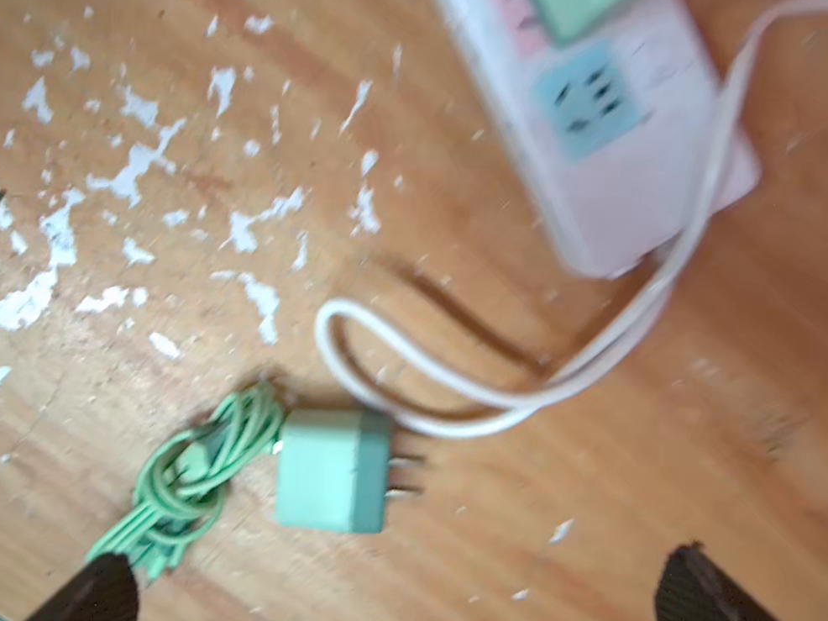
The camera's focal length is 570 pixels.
If the robot moves its gripper to the left, does the gripper head toward the white power strip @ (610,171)?
a. No b. Yes
Answer:
a
Going from the plug @ (335,458) to the white power strip @ (610,171), what are the camera-frame left/right, up/down and forward/back distances?
a. right by 4 inches, down by 4 inches and back by 0 inches b. left by 4 inches, down by 4 inches and back by 0 inches c. right by 4 inches, up by 4 inches and back by 0 inches d. left by 4 inches, up by 4 inches and back by 0 inches
Answer:
c
